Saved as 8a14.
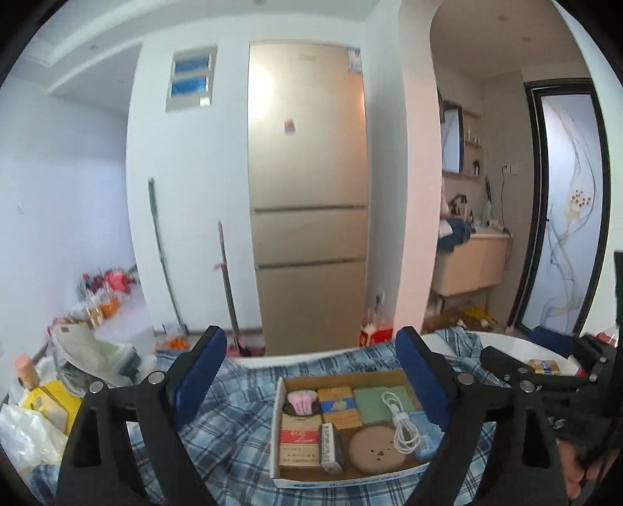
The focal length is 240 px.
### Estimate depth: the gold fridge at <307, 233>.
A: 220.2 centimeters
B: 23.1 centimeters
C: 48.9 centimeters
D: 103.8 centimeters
D: 103.8 centimeters

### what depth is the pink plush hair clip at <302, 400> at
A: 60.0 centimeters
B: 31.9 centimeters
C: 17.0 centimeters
B: 31.9 centimeters

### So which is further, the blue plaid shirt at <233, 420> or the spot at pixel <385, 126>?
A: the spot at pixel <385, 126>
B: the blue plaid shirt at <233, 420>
A: the spot at pixel <385, 126>

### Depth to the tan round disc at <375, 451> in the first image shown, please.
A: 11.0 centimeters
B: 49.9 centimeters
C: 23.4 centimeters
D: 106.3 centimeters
C: 23.4 centimeters

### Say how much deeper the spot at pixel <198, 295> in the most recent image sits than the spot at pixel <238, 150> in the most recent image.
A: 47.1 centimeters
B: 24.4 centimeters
B: 24.4 centimeters

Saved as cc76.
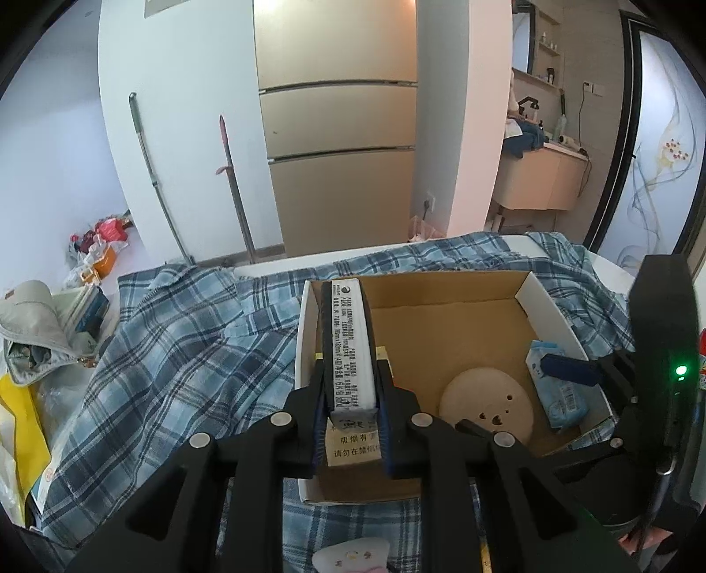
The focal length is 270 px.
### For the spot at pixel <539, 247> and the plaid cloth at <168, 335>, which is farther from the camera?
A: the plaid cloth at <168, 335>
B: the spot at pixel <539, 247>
B: the spot at pixel <539, 247>

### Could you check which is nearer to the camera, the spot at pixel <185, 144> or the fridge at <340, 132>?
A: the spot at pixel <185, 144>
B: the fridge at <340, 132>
B: the fridge at <340, 132>

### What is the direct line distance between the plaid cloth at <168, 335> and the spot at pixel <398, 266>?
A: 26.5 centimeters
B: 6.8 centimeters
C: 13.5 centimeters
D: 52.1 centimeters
A: 26.5 centimeters

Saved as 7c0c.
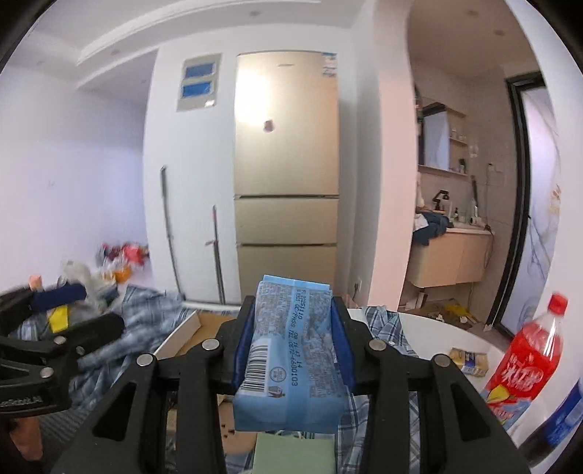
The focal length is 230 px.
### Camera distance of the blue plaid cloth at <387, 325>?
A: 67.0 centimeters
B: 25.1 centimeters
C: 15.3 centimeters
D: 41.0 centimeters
D: 41.0 centimeters

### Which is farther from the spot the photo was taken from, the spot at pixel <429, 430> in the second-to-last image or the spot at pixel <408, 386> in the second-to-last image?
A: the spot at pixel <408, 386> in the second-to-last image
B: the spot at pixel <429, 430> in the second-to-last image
A: the spot at pixel <408, 386> in the second-to-last image

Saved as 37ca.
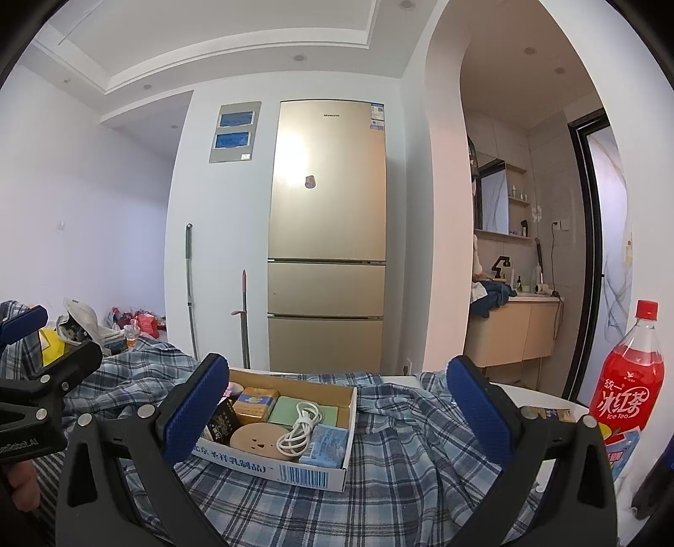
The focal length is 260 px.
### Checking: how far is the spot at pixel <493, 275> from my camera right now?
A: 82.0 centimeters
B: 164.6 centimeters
B: 164.6 centimeters

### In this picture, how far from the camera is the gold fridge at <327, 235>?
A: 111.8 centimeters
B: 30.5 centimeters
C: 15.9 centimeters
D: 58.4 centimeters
A: 111.8 centimeters

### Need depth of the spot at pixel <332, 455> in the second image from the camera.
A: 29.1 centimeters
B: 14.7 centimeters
B: 14.7 centimeters

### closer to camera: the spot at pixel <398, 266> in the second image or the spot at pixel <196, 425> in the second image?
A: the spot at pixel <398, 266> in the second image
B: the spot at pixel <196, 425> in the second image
B: the spot at pixel <196, 425> in the second image

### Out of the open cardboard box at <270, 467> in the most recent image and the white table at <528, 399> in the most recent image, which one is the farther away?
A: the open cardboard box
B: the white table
B: the white table

